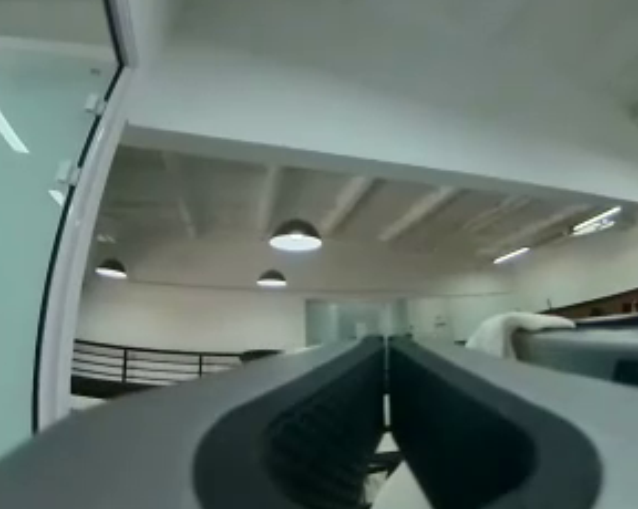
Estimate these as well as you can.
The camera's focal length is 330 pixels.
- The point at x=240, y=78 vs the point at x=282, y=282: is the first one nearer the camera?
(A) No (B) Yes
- B
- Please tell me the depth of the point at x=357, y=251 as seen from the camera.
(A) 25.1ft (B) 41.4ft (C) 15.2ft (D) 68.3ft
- A
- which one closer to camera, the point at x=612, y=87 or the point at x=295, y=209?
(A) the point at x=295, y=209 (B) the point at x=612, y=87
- B
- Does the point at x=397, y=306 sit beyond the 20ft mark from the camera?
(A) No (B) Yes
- B
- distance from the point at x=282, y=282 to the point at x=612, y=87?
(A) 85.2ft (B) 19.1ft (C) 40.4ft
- B
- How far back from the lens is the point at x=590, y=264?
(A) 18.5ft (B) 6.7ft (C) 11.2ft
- A
